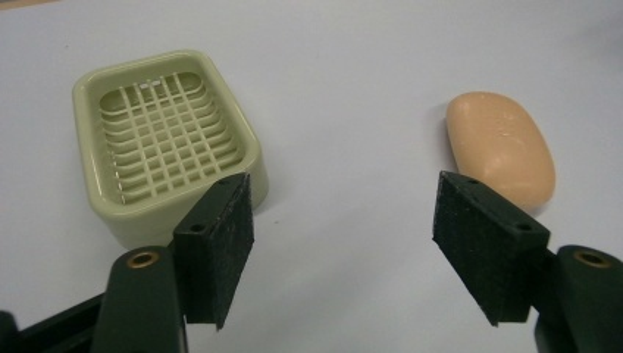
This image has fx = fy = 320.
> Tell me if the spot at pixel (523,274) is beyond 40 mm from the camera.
Yes
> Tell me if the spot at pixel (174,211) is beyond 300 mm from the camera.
No
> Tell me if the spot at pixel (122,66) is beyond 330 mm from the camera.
No
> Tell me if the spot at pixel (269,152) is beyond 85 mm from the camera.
Yes
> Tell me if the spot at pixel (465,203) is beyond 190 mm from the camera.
No
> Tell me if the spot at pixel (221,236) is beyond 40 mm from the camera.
Yes
